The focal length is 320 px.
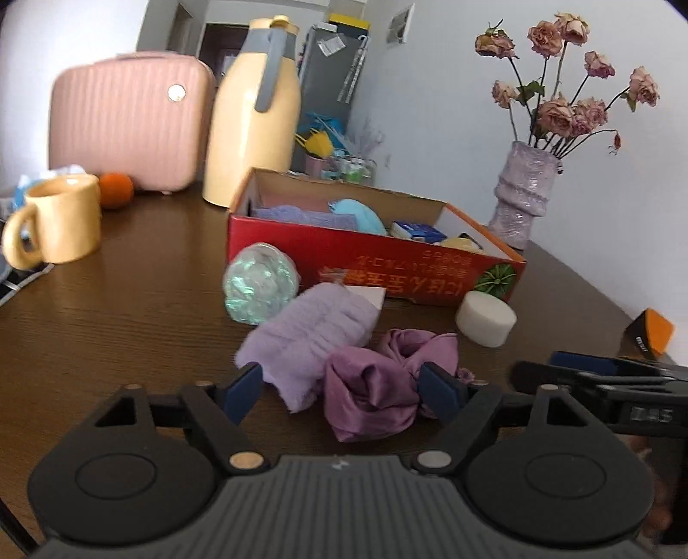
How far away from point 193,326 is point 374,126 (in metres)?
2.32

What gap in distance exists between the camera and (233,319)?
0.25 metres

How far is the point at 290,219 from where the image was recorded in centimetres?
35.7

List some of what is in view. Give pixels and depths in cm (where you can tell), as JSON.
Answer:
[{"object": "lilac fluffy cloth", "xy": [310, 336], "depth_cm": 19.9}, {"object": "yellow mug", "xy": [56, 224]}, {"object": "purple satin scrunchie", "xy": [379, 383], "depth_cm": 15.5}, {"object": "red cardboard box", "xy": [387, 267], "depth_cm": 30.1}, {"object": "shiny teal ball", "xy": [260, 288], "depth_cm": 22.2}]

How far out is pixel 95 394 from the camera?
15.0 cm

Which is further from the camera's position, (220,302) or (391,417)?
(220,302)

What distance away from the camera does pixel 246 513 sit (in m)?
0.04

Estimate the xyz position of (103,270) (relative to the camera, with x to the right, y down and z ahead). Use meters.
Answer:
(-0.241, -0.017, 0.259)

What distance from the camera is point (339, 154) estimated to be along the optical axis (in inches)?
89.38

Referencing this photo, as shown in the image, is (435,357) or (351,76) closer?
(435,357)

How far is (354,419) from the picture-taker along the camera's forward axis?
157 mm

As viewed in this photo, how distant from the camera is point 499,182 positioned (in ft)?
2.15

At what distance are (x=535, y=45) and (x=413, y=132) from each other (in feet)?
4.33

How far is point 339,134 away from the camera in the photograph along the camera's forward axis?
2.38m

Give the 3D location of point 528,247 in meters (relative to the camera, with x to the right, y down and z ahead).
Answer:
(0.476, -0.101, 0.720)

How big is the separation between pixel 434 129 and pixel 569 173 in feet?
2.92

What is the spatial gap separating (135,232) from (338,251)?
266 millimetres

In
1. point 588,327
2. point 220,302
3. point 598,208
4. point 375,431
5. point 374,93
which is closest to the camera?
point 375,431
